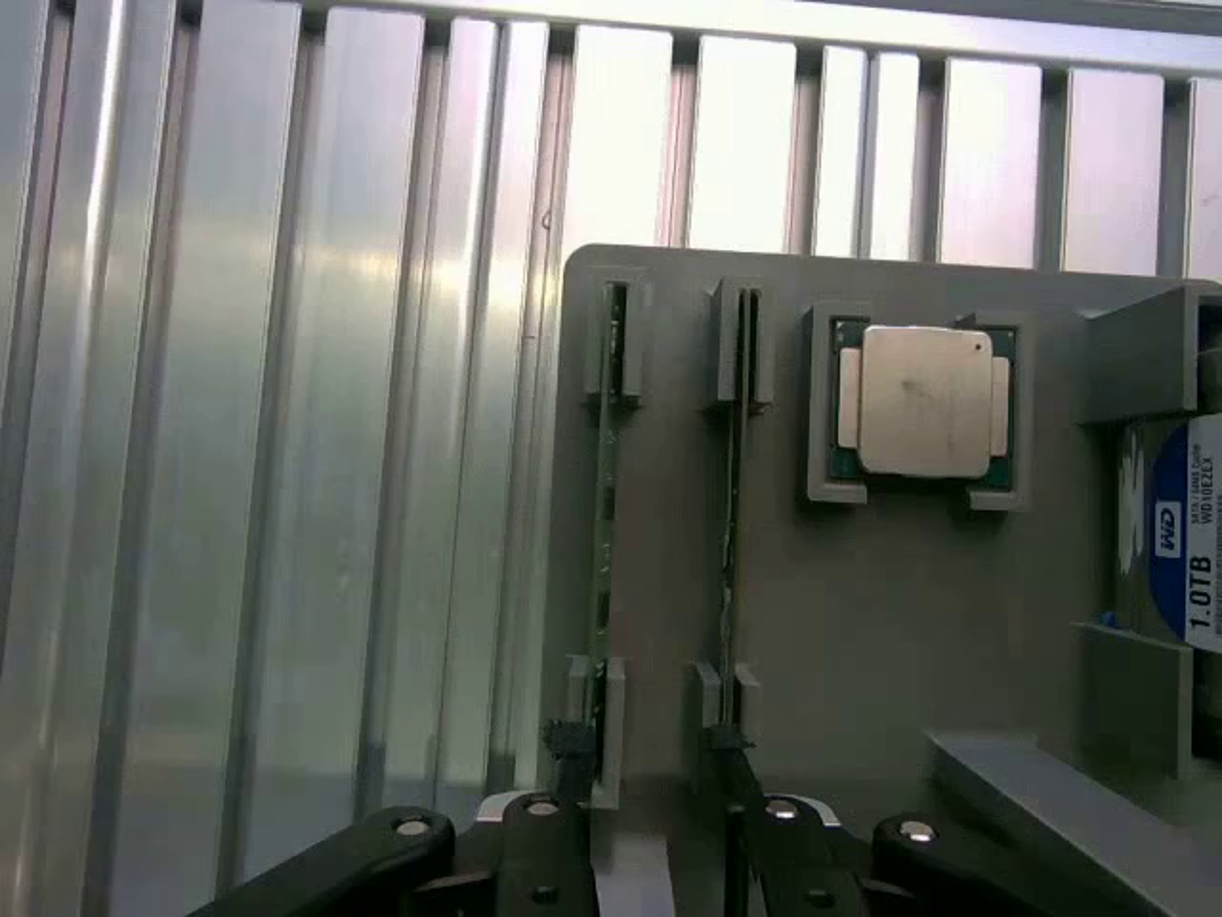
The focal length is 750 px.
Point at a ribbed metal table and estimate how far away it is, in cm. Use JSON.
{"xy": [287, 480], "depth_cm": 22.9}
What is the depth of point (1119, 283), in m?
0.23
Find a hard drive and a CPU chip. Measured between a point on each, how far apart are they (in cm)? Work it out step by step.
Hard drive: pixel (1167, 554), depth ~ 19.9 cm
CPU chip: pixel (927, 398), depth ~ 21.3 cm
Gap across the image ~ 7.3 cm
Depth gap = 21.3 - 19.9 = 1.4 cm
Distance = sqrt(gap across the image**2 + depth gap**2) = sqrt(7.3**2 + 1.4**2) = 7.4 cm
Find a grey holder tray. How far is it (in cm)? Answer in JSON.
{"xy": [879, 633], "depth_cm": 22.3}
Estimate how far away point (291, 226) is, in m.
0.23
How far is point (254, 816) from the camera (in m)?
0.22
